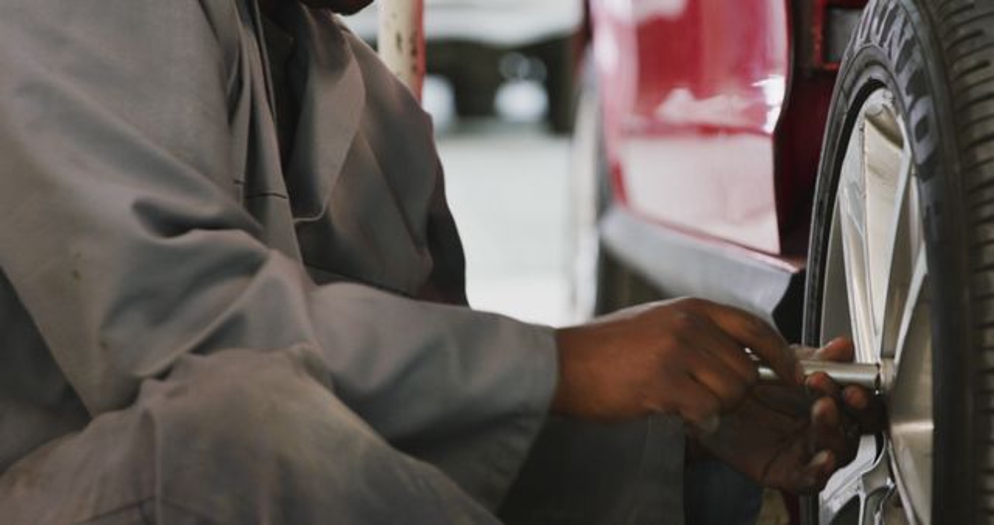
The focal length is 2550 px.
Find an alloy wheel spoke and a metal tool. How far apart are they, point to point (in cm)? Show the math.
Alloy wheel spoke: pixel (854, 243), depth ~ 209.9 cm
Metal tool: pixel (836, 373), depth ~ 194.4 cm
Difference across the image ~ 10.7 cm
Depth difference = 209.9 - 194.4 = 15.5 cm
Distance = sqrt(difference across the image**2 + depth difference**2) = sqrt(10.7**2 + 15.5**2) = 18.8 cm
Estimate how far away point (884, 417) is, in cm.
196.1
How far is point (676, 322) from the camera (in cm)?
180.2
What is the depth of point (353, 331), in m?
1.778
